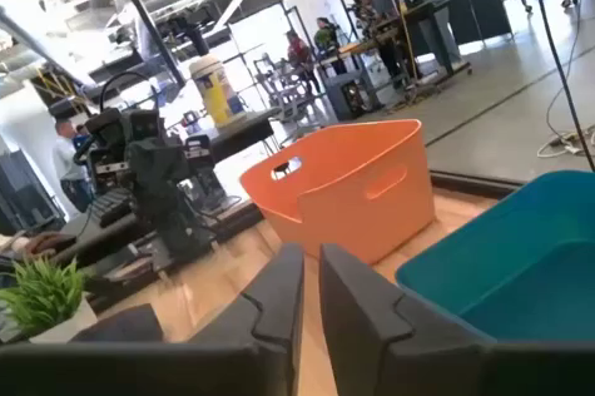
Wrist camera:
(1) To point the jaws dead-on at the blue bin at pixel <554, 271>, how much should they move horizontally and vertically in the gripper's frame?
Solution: 8.7 in right and 4.9 in down
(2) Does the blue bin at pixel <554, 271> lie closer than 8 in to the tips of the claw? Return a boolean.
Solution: false
